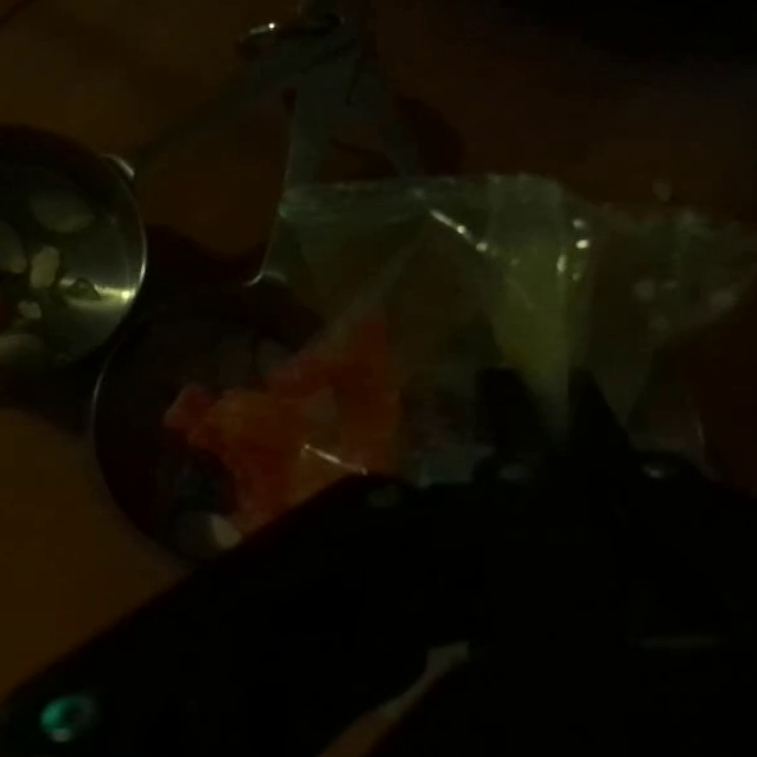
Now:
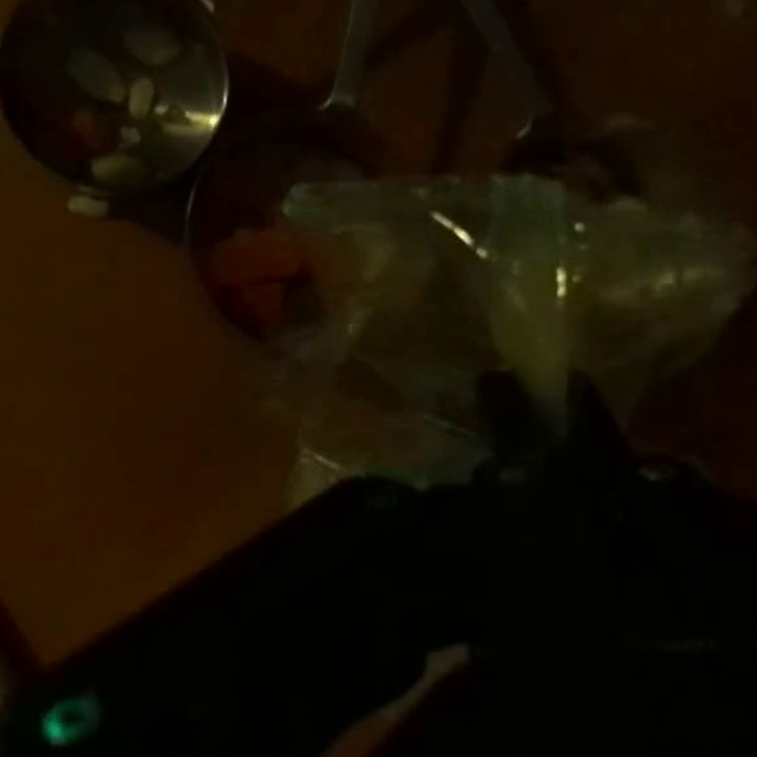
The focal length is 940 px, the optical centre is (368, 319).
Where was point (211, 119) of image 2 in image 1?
[125, 294]
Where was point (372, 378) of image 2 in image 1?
hidden
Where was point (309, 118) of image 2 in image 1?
[234, 295]
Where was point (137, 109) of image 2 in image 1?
[39, 281]
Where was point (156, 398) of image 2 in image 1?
[43, 622]
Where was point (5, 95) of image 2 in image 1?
out of view
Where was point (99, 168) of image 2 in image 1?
out of view
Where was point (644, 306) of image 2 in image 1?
moved
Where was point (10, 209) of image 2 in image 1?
out of view
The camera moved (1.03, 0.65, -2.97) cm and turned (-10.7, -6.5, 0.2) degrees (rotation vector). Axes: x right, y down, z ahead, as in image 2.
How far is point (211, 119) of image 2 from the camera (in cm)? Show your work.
Match in image 1: (125, 294)
Lens distortion: small
With the camera's turn undone = (125, 294) rotated by (10.7, 6.5, -0.2) degrees = (232, 118)
Parallax in x = 232 - 211 = 21 px
Pixels from centre = 232 - 368 = -136 px
Depth = (focal length × move right - pixels from centre × move ahead) / parallax = (940 × 1.03 - (-136) × (-2.97)) / 21 = (968.2 - 403.92) / 21 = 564.28 / 21 = 26.9 cm
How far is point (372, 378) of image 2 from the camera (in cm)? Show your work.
Match in image 1: hidden, so can't triangulate
Depth by eye ≈ 17.5 cm
